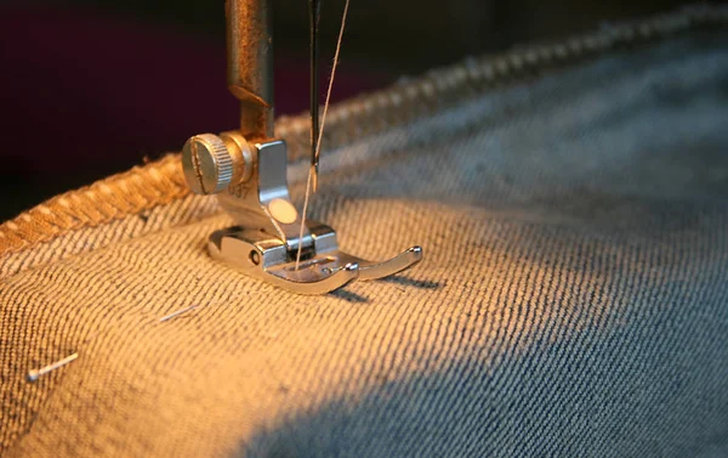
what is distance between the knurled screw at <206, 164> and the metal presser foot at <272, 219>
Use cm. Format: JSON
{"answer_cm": 1.3}
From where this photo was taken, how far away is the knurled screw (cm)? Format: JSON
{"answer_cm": 19.4}
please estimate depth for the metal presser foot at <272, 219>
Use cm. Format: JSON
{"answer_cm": 19.8}
